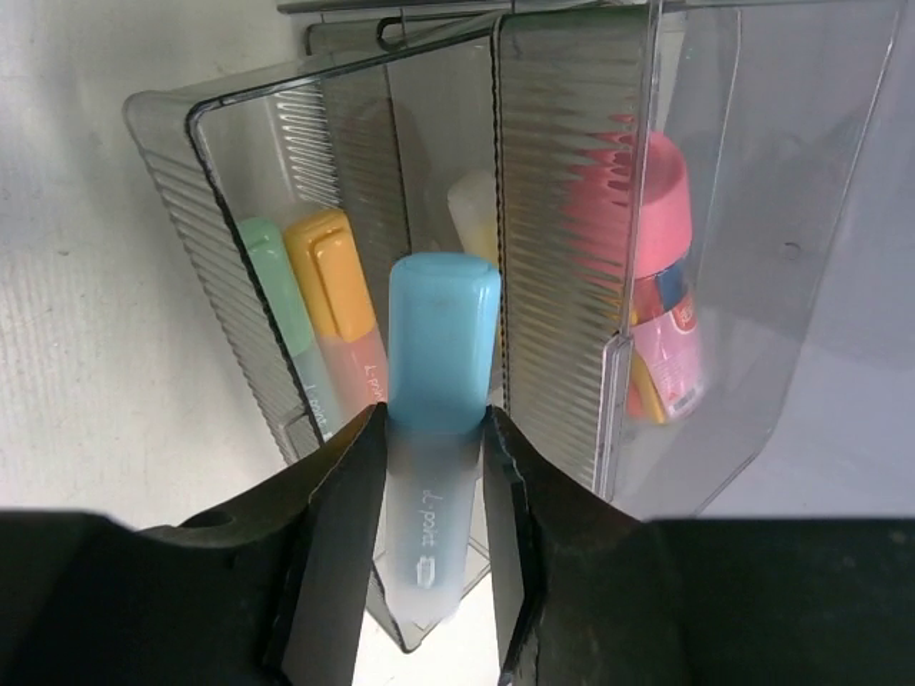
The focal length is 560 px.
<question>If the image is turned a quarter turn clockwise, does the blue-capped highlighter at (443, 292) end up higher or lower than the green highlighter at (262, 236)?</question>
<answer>lower</answer>
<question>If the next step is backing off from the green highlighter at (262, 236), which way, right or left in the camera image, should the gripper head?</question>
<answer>right</answer>
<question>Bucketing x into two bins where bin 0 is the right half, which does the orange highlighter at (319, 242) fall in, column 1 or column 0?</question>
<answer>column 1</answer>
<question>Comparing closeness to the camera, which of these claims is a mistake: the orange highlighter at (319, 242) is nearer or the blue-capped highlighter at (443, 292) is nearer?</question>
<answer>the orange highlighter is nearer</answer>
